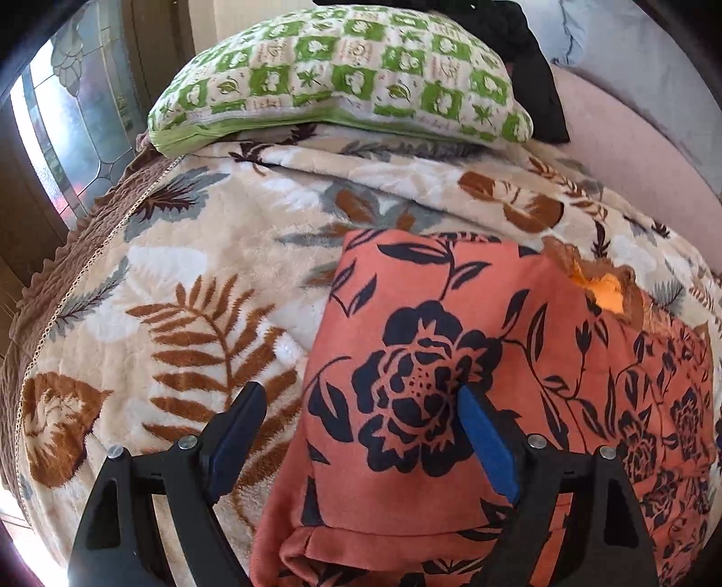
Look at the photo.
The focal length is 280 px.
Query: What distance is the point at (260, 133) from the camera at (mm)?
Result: Looks like 285 millimetres.
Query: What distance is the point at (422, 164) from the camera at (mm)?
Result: Looks like 252 millimetres.
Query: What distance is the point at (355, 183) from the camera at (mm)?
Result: Looks like 244 millimetres.
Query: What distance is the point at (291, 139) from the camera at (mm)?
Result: Looks like 298 millimetres.
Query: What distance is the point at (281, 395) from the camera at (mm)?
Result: Looks like 141 millimetres.
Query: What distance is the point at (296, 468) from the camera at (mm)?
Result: Looks like 100 millimetres.
